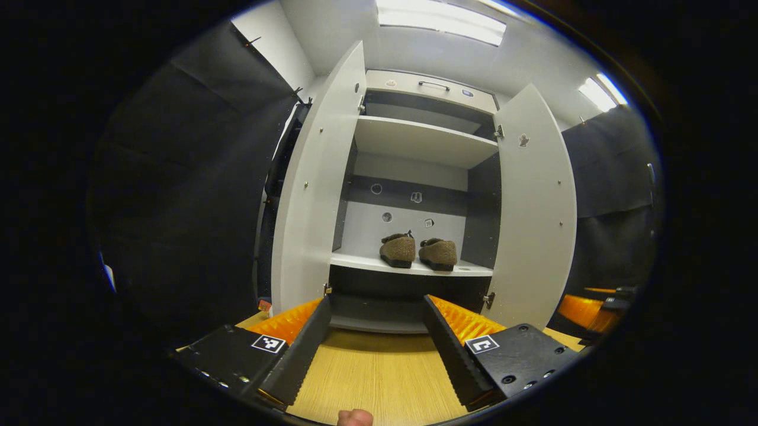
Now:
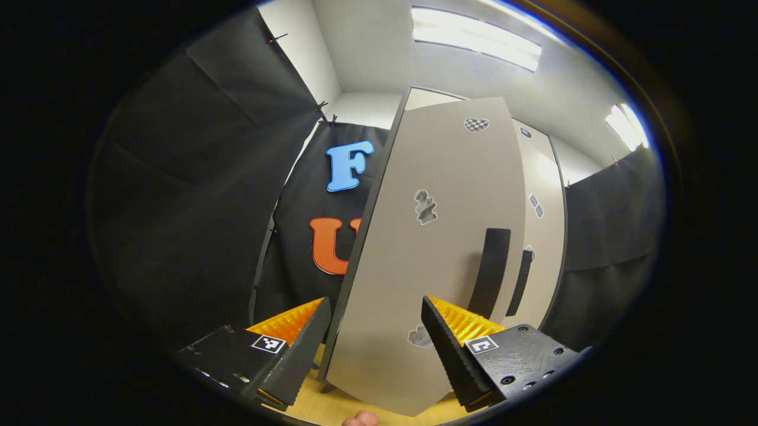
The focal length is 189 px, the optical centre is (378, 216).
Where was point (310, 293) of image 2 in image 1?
hidden
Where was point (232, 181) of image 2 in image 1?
[228, 163]
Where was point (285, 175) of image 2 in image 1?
[272, 154]
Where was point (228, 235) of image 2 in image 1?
[229, 209]
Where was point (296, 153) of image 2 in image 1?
[279, 134]
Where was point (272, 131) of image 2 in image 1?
[256, 118]
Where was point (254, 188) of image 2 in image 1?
[246, 167]
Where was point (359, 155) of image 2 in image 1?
hidden
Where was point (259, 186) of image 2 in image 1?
[250, 165]
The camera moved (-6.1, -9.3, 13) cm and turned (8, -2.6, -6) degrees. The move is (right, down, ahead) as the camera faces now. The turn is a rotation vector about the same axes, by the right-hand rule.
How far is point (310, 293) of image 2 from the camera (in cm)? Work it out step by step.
Match in image 1: hidden, so can't triangulate
Depth ≈ 73.8 cm
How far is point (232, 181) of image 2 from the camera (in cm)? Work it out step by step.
Match in image 1: (228, 163)
Lens distortion: too large to triangulate
Depth ≈ 54.0 cm
